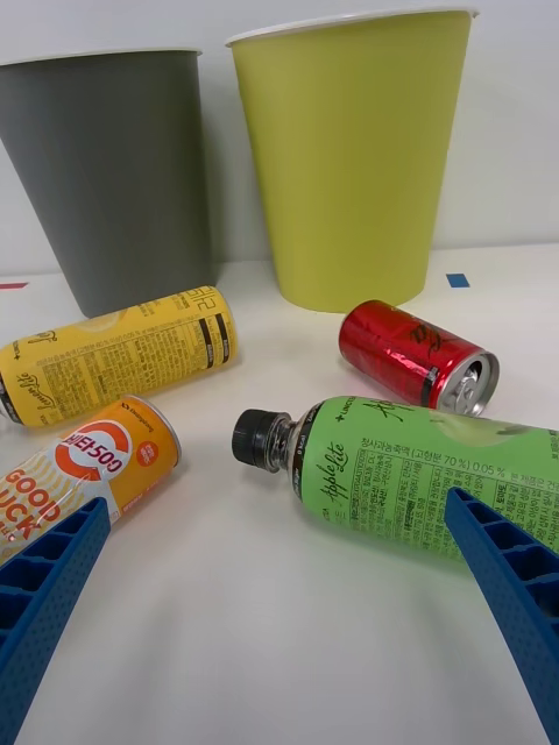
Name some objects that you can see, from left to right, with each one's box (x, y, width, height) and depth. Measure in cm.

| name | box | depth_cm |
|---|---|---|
| orange can | [0, 396, 181, 169] | 23.2 |
| yellow can | [0, 286, 238, 140] | 29.9 |
| dark gray trash bin | [0, 50, 214, 267] | 37.5 |
| yellow-green trash bin | [227, 7, 249, 305] | 33.9 |
| green plastic bottle | [233, 397, 326, 161] | 19.2 |
| red can | [339, 300, 161, 116] | 27.5 |

